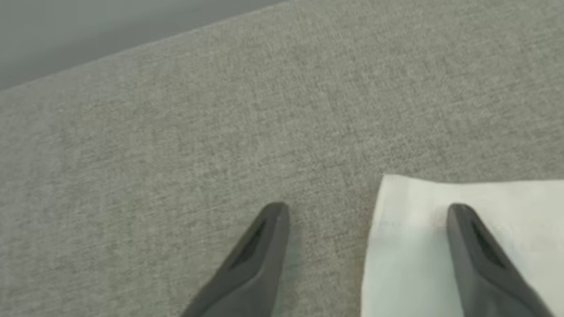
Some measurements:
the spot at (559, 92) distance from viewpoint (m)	0.108
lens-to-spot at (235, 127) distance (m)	0.128
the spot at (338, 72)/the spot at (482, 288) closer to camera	spot at (482, 288)
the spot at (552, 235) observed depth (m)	0.089
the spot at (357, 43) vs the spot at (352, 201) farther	spot at (357, 43)
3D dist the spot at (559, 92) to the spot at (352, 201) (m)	0.072
